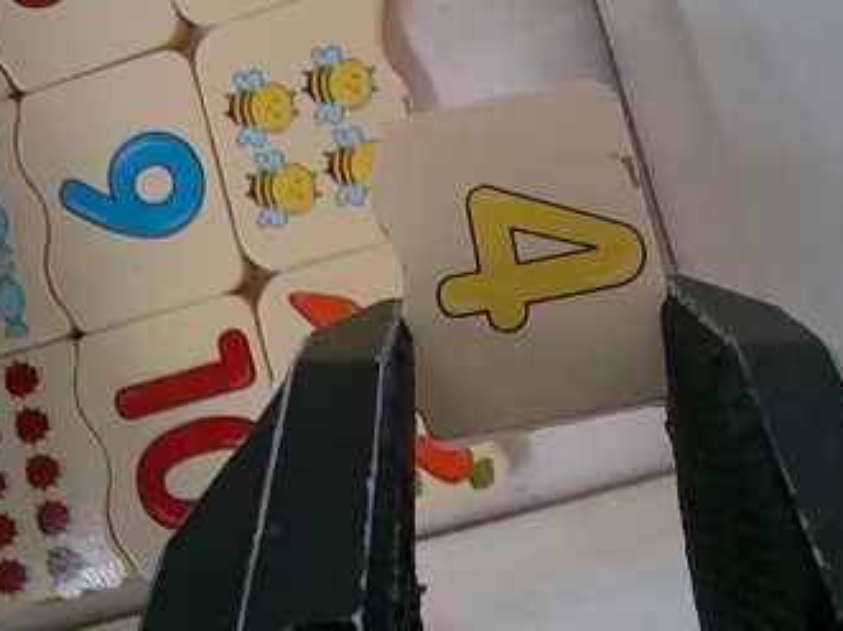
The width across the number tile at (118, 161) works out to 2.6 centimeters.
